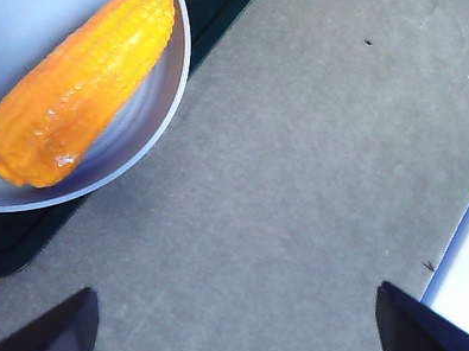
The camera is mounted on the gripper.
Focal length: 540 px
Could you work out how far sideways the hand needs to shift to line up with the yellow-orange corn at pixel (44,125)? About 9.8 cm to the left, I think.
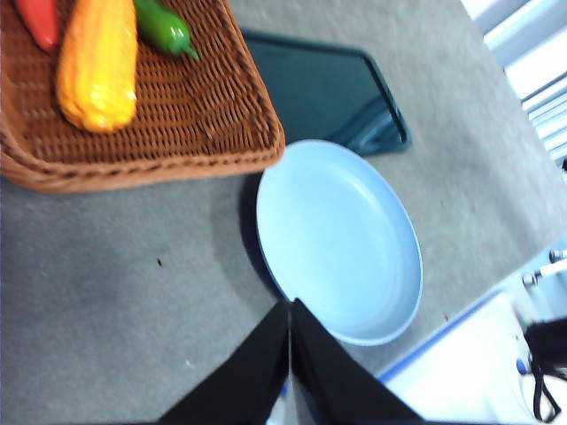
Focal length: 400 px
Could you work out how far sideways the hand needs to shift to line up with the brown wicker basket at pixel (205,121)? About 7.3 cm to the left, I think.
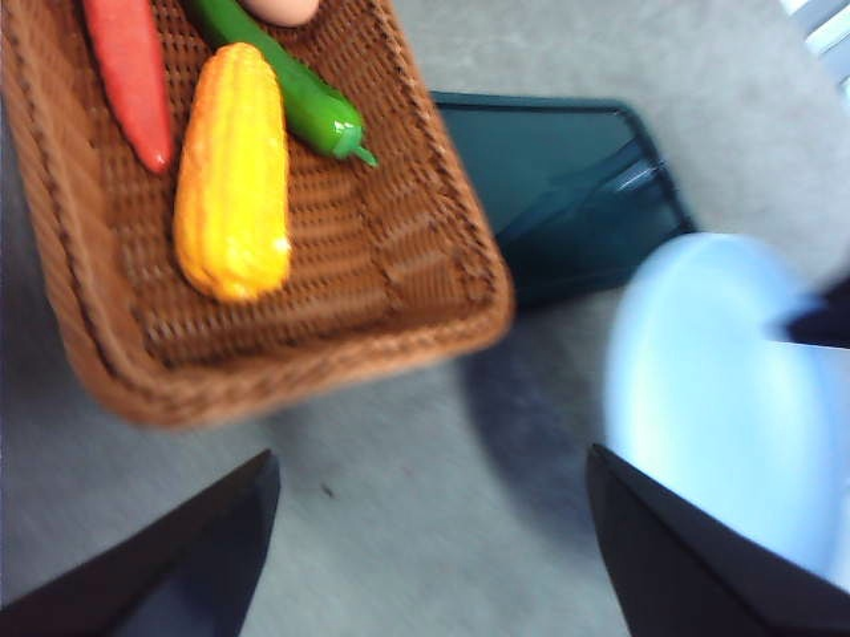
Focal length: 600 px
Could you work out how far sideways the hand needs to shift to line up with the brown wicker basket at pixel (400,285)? About 2.0 cm to the left, I think.
